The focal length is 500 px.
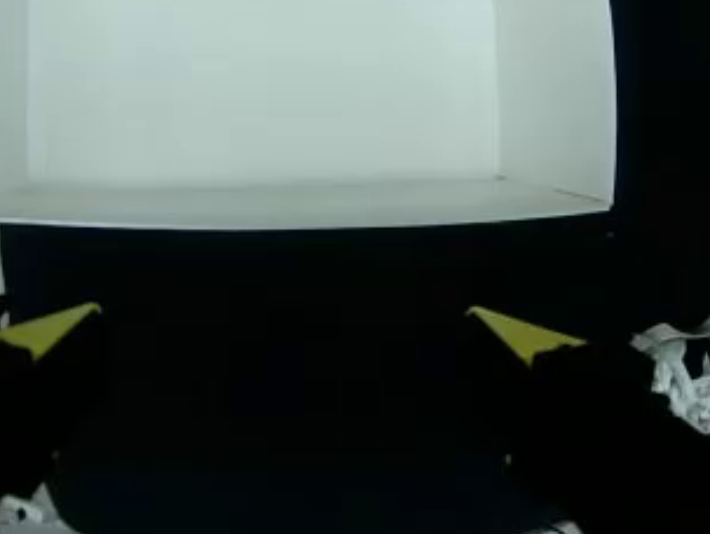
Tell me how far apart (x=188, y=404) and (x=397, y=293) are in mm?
191

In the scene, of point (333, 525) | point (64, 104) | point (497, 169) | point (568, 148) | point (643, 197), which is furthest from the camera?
point (333, 525)

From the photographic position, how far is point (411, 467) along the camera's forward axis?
431mm

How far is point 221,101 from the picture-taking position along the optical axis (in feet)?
1.053

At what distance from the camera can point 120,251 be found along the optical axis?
34.2 cm

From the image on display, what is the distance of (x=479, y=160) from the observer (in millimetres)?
361

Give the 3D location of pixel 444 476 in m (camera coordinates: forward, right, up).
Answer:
(0.441, 0.089, -0.205)

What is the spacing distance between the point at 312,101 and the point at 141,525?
437 millimetres

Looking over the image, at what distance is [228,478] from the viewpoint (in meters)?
0.411

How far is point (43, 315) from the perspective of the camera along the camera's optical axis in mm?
348

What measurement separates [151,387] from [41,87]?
10.07 inches

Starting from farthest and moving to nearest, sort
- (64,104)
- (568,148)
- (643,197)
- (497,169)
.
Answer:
1. (643,197)
2. (497,169)
3. (64,104)
4. (568,148)

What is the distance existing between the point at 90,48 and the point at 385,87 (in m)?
0.221

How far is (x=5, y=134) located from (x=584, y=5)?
383 mm

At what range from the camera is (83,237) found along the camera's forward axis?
33.5 cm

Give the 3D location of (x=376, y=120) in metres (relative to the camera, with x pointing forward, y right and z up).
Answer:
(0.341, 0.016, 0.103)

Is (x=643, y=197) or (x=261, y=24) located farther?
(x=643, y=197)

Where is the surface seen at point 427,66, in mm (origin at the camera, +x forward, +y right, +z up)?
(335, 56, 142)

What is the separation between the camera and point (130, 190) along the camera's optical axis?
1.031 ft

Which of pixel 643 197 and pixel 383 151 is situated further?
pixel 643 197

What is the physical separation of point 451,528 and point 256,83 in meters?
0.469

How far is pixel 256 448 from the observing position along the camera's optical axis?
40.4 cm
